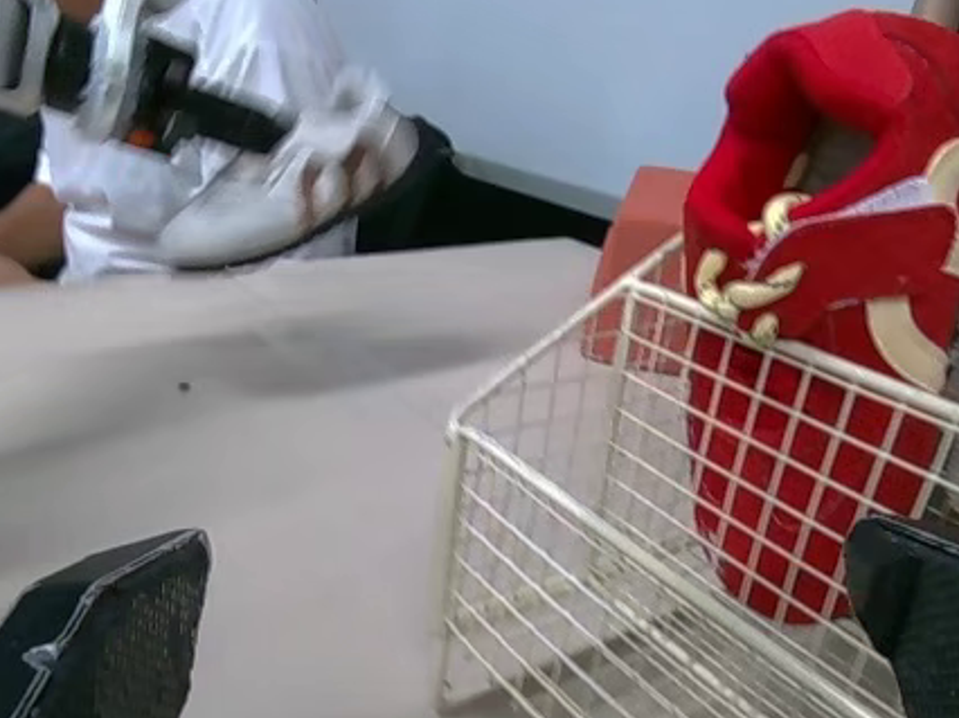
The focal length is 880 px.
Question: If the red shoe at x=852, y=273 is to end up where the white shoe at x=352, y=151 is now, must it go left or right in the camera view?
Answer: left

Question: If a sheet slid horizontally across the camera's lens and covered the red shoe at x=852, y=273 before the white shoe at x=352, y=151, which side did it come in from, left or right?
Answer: right

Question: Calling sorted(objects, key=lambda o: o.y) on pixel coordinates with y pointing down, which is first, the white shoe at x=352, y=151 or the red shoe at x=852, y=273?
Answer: the white shoe

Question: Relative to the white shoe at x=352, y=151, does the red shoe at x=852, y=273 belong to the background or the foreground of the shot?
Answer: the foreground

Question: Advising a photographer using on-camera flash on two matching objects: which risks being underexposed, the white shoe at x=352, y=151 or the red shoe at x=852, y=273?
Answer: the white shoe

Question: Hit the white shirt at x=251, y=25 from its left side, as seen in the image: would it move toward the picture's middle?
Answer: yes

